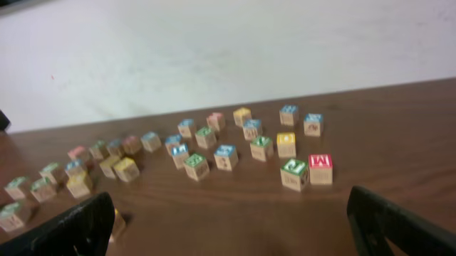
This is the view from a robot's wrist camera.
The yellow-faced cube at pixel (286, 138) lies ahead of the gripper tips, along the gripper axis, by 281 millimeters.
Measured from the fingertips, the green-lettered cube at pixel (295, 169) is 250 millimeters away.
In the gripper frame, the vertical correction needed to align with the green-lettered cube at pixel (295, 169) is 118 millimeters down.
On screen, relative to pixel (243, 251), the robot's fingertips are higher.
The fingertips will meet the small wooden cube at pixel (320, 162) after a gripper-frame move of 132 millimeters right, 108 millimeters down and 202 millimeters forward.
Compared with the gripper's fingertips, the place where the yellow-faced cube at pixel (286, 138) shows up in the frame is higher.
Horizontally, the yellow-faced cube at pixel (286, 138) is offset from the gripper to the right.
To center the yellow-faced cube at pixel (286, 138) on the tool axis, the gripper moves 101 millimeters right and 111 millimeters down.
